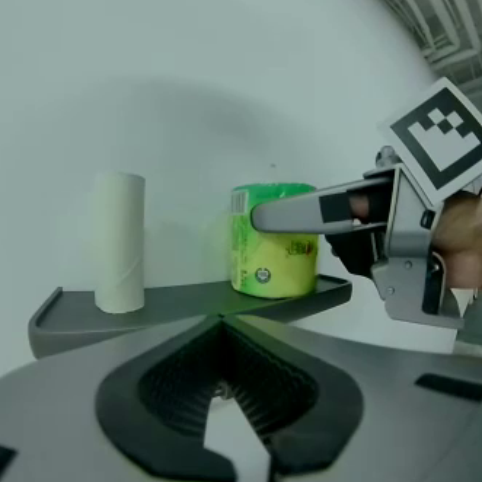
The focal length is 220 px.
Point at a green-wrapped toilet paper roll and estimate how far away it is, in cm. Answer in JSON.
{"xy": [271, 265], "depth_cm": 18.6}
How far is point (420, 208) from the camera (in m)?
0.108
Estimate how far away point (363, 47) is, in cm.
46.3
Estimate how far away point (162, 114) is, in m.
0.228
